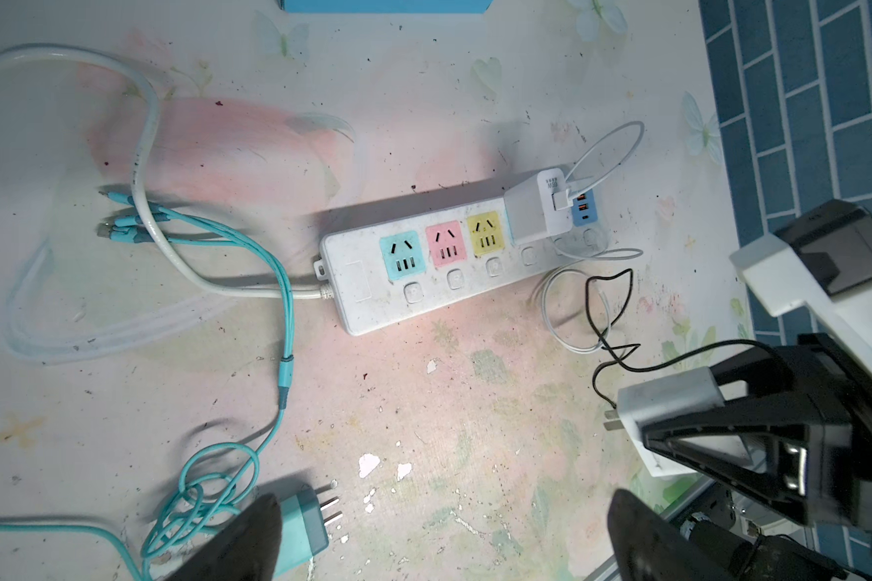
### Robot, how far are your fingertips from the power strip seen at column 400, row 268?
About 0.200m.

